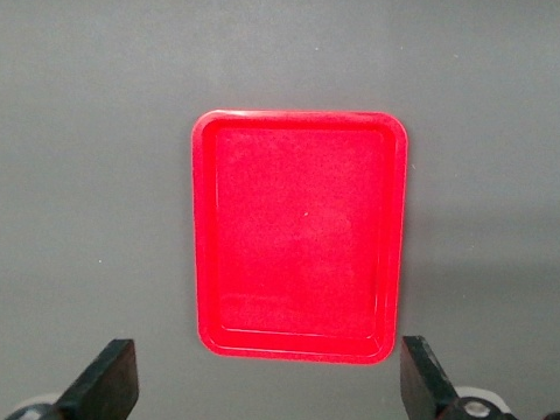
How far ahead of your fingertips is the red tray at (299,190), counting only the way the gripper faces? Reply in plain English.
About 43.1 cm.
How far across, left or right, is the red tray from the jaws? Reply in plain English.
My estimate is 1.0 cm to the right.
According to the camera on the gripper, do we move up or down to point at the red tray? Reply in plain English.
Go up to aim at the red tray.
